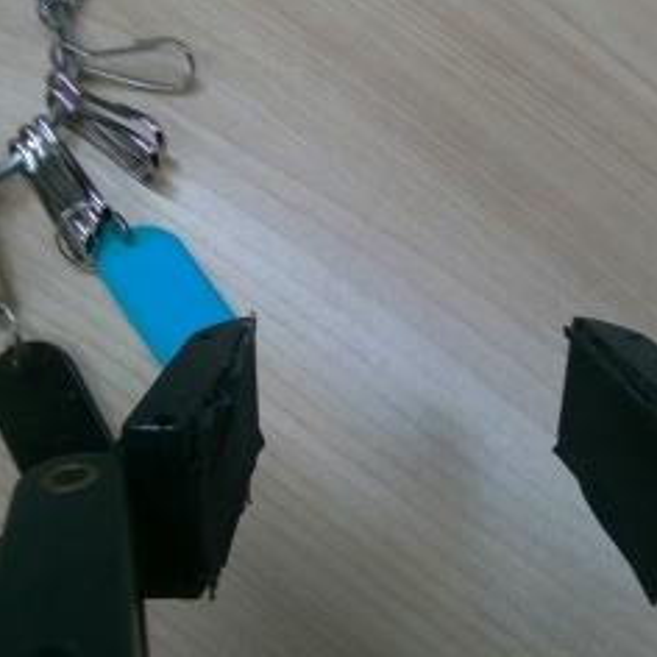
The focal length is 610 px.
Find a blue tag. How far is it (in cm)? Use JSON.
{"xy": [162, 288], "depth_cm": 15.3}
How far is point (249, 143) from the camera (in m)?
0.167
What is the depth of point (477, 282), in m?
0.162
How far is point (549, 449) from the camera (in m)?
0.154
